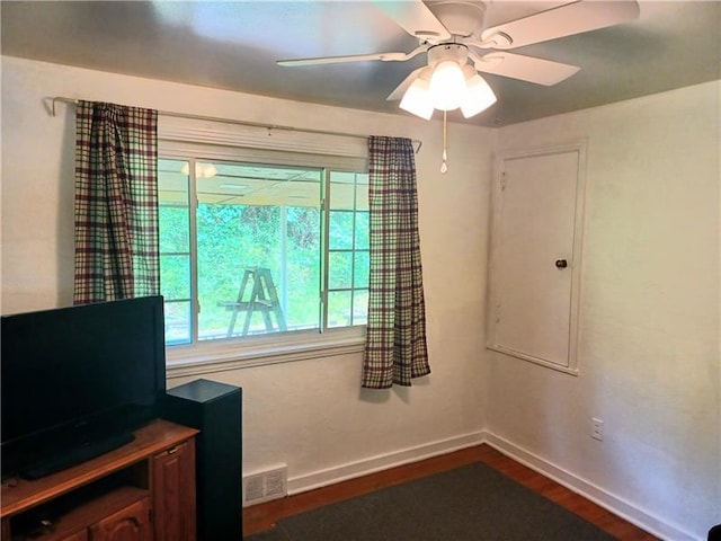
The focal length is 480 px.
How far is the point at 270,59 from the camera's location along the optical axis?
6.50 feet

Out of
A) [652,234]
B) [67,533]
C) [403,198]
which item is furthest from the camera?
[403,198]

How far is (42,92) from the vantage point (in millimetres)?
2062

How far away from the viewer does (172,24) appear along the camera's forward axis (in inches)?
64.3

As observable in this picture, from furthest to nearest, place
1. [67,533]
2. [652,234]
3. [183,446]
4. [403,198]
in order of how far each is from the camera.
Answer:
[403,198], [652,234], [183,446], [67,533]

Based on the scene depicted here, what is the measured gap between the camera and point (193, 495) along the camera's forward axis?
2037 millimetres

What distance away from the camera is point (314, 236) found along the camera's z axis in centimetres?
285

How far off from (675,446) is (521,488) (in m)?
0.91

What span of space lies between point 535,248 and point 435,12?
201cm

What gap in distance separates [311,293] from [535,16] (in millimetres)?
1982

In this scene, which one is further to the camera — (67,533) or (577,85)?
(577,85)

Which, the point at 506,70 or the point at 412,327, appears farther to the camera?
the point at 412,327

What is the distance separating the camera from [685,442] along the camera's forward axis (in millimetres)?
2346

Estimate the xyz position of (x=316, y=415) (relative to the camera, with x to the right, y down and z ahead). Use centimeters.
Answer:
(-27, 87, 286)

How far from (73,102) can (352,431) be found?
2311mm

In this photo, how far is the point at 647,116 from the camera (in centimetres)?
245

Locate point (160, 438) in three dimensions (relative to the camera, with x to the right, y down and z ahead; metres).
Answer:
(-0.81, 0.68, 1.93)

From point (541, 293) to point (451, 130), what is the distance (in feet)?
4.00

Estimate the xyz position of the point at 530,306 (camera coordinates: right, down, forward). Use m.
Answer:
(1.11, 0.23, 3.13)

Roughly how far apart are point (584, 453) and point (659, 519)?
477mm

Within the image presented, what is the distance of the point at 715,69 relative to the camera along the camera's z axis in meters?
2.02

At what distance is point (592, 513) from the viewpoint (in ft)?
8.73

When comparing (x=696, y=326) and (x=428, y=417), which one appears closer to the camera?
(x=696, y=326)
